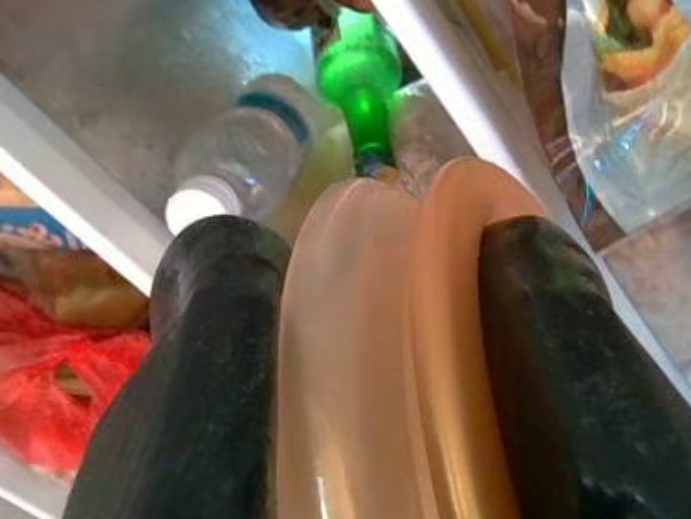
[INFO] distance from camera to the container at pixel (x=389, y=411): 2.9 inches
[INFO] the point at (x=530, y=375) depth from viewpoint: 2.7 inches
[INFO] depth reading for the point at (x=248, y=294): 3.2 inches
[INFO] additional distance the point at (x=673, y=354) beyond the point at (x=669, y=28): 4.4 inches
